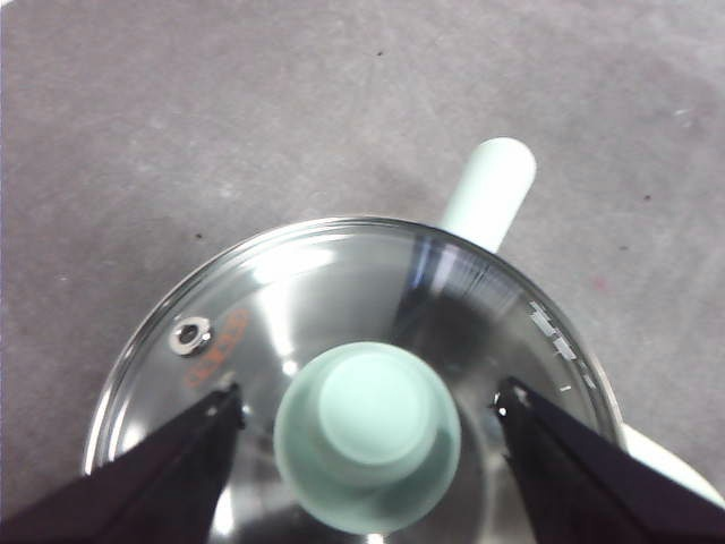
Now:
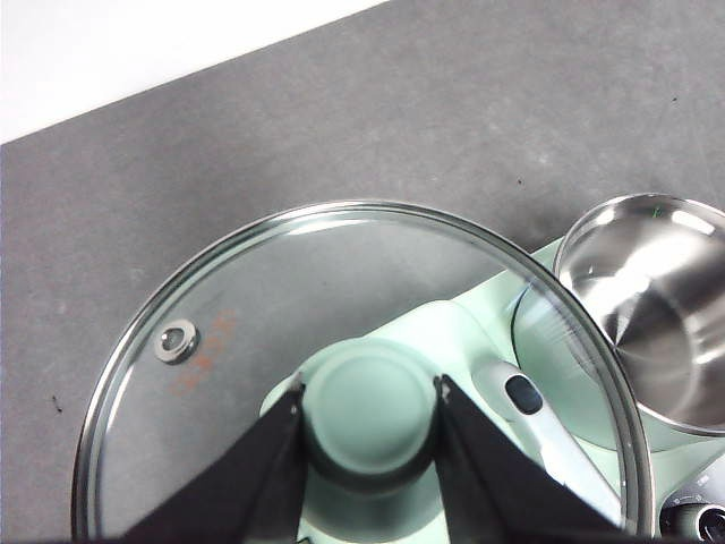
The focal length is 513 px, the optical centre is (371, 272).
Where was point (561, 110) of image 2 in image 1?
[236, 114]
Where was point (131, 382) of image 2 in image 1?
moved
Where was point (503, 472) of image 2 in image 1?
on the gripper
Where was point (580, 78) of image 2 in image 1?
[253, 63]
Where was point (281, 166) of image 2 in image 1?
out of view
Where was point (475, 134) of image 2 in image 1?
[117, 188]
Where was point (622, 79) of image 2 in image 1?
[308, 49]
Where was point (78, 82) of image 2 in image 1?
out of view
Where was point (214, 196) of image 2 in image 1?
out of view
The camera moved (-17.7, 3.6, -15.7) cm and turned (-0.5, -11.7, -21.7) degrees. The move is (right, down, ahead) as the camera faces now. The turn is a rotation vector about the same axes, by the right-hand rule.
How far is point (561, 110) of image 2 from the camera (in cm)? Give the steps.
Match in image 1: (236, 114)
Lens distortion: small
With the camera's turn undone = (236, 114) rotated by (0.5, 11.7, 21.7) degrees = (408, 94)
Disparity in x = 408 − 561 = -153 px
Pixels from centre = 408 − 371 = 37 px
Depth = (focal length × move right − pixels from centre × move ahead) / disparity = (513 × (-17.7) − 37 × (-15.7)) / (-153) = (-9080.1 − (-580.9)) / (-153) = -8499.2 / (-153) = 55.6 cm
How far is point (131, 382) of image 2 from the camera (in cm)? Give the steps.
Match in image 1: it moved, so can't triangulate
Estimated depth ≈ 14.7 cm
